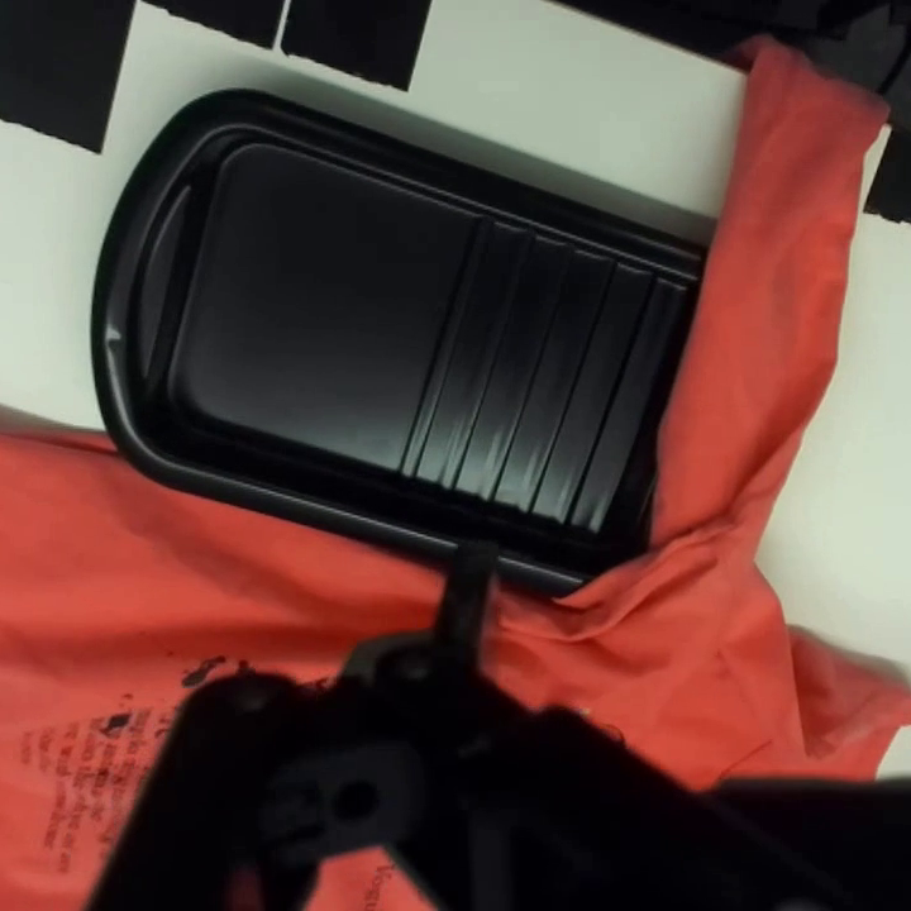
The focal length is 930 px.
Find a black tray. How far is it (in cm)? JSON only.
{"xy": [330, 303], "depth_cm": 37.9}
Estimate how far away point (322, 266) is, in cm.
37.5
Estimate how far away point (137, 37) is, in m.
0.353
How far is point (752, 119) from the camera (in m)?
0.363
